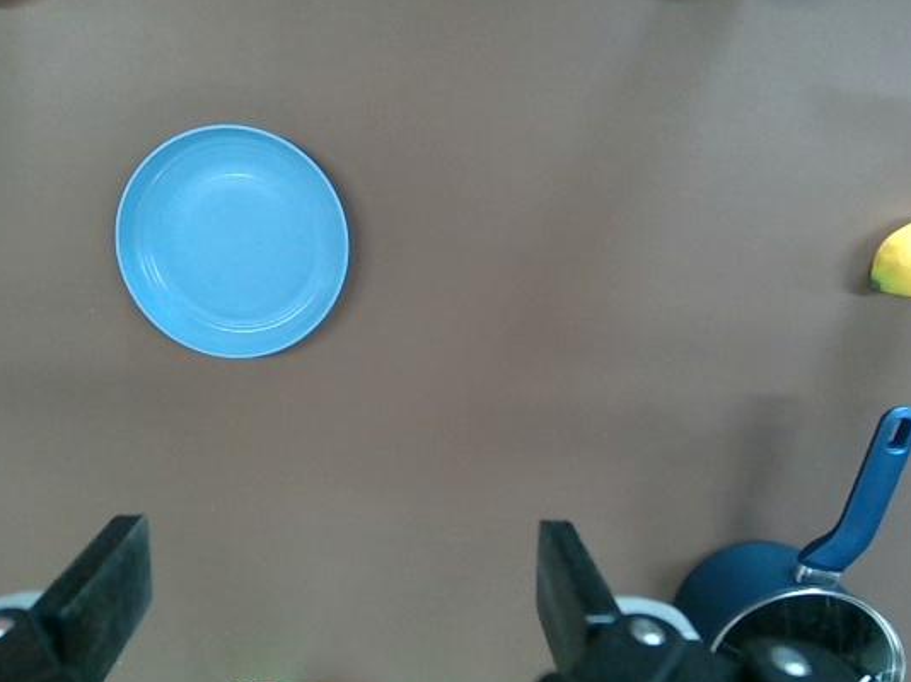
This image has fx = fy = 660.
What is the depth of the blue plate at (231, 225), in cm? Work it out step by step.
True size: about 20.2 cm
Edges: (232, 125), (232, 357)
Size in the image = 357 - 125 = 232 px
Distance from the camera = focal length * true size / size in the image = 660 * 20.2 / 232 = 57.5 cm
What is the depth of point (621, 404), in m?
0.609
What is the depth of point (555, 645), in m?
0.130
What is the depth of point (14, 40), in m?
0.554
